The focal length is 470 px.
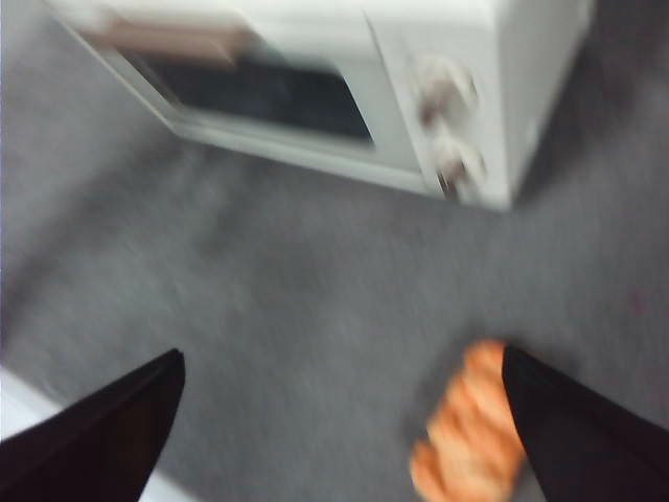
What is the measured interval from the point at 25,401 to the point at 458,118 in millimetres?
468

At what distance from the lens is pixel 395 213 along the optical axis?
402 millimetres

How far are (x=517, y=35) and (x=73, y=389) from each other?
45.7cm

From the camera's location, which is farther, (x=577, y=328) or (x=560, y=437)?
(x=577, y=328)

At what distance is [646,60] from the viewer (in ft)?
1.26

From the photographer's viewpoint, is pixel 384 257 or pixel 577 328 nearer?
pixel 577 328

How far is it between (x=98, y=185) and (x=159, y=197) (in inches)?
3.80

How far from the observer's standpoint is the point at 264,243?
17.12 inches

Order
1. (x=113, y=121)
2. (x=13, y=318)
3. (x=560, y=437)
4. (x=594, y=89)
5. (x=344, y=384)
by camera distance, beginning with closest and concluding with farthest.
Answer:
(x=560, y=437) < (x=344, y=384) < (x=594, y=89) < (x=13, y=318) < (x=113, y=121)

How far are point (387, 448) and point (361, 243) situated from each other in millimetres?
162

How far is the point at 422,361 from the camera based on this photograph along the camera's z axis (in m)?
0.34

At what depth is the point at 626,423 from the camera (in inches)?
3.24

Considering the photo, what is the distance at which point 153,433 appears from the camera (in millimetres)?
107

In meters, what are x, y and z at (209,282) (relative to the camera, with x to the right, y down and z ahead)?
(-0.124, 0.031, 0.437)

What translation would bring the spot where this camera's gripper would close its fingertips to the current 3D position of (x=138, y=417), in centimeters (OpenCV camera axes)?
(-4.4, 0.6, -2.3)

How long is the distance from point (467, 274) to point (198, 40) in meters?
0.24

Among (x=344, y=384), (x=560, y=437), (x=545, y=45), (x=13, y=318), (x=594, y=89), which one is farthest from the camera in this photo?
(x=13, y=318)

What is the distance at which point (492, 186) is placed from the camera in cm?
32.1

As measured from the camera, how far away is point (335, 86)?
300 mm

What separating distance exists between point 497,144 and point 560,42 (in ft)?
0.32

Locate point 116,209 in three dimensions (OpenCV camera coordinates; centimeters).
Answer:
(-24.8, -4.4, 51.9)

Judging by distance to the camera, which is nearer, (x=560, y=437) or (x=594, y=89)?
(x=560, y=437)

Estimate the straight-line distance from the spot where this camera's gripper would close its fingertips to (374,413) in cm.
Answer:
23.7

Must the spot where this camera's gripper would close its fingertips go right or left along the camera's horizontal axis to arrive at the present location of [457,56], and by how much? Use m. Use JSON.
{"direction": "right", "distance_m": 0.053}

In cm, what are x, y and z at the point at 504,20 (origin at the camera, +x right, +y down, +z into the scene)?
(6.9, -9.8, 20.3)

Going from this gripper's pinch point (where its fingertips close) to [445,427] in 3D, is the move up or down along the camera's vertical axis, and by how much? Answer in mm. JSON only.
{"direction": "down", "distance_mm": 79}

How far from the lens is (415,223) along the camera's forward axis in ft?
1.29
